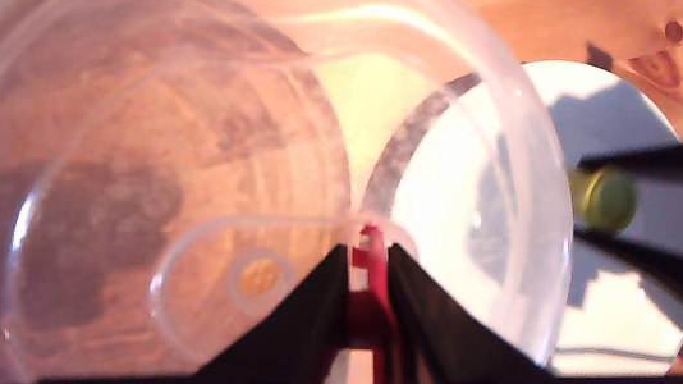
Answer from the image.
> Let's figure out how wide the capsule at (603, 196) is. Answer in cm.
Roughly 2.9cm.
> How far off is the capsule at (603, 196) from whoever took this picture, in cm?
Roughly 25.6cm.
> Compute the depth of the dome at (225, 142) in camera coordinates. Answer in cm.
Roughly 26.4cm.
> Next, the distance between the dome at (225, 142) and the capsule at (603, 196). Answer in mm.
Roughly 170mm.
